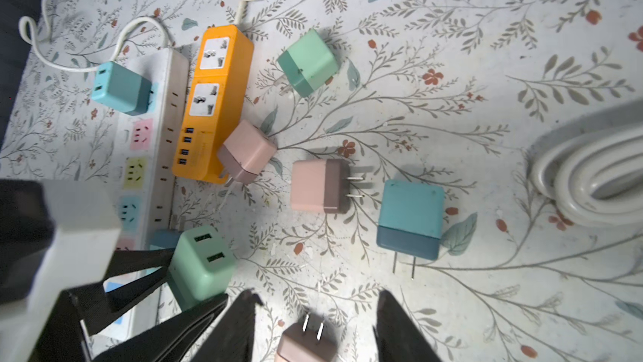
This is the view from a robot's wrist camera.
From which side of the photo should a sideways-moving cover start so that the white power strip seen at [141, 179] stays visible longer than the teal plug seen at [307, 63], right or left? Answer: Right.
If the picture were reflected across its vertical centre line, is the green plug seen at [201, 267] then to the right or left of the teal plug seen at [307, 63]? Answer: Right.
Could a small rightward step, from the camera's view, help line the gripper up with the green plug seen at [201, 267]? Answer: No.
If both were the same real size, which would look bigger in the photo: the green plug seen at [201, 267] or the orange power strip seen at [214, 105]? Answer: The green plug.
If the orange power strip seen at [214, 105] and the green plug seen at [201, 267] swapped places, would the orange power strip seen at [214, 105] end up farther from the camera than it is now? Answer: No.
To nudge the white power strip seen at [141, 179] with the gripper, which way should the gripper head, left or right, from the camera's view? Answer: Left.
